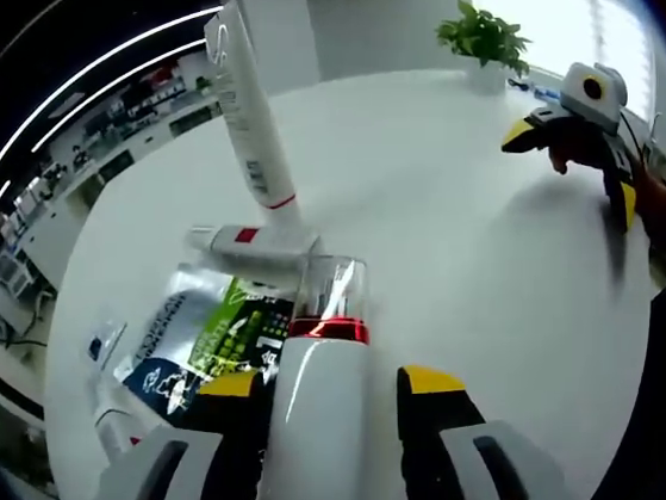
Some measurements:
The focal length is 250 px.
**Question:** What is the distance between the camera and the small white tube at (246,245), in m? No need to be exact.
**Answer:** 0.17

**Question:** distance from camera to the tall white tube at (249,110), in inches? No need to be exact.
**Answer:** 5

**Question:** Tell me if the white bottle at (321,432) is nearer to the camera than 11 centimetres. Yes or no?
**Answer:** Yes.

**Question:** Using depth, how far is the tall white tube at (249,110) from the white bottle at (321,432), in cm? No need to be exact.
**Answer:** 18

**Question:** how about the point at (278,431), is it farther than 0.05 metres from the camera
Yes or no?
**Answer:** Yes.

